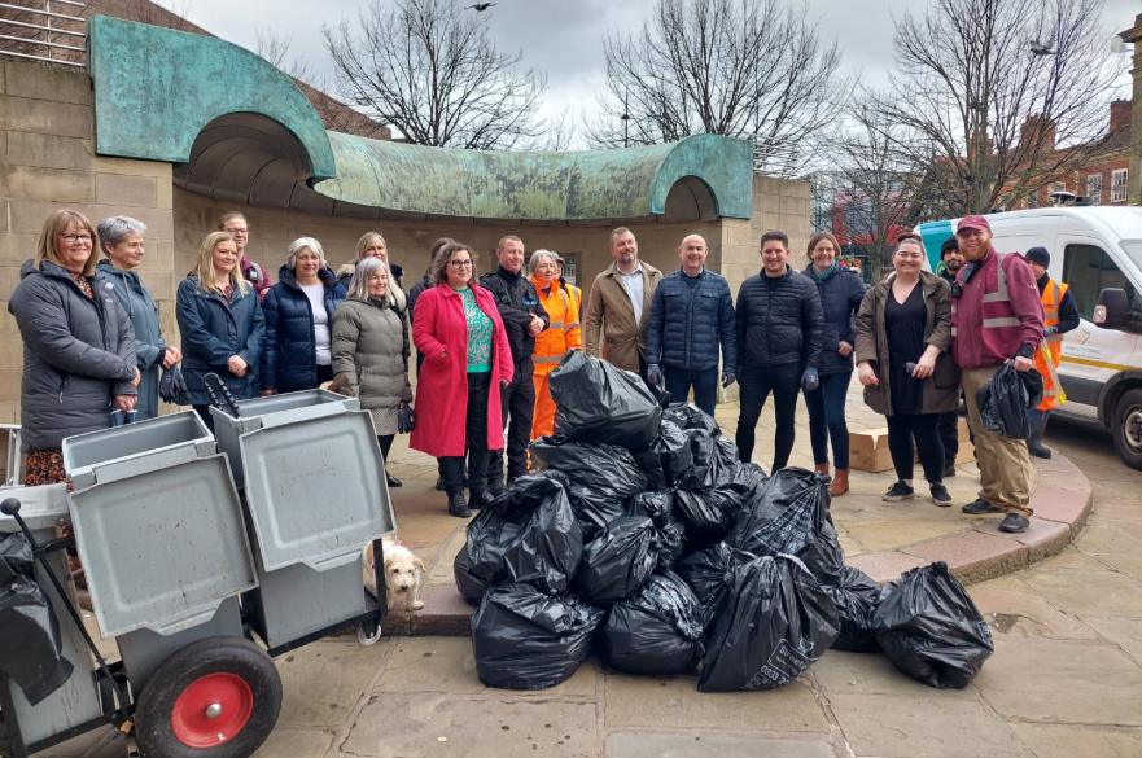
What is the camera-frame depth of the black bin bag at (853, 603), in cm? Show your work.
Edge pixels: (857, 568), (851, 651)
Physical size parallel to the image plane: about 36.2 cm
Apparent size = sqrt((857 - 851)^2 + (651 - 568)^2) = 83 px
Focal length: about 760 px
Depth = focal length * physical size / apparent size = 760 * 36.2 / 83 = 331.5 cm
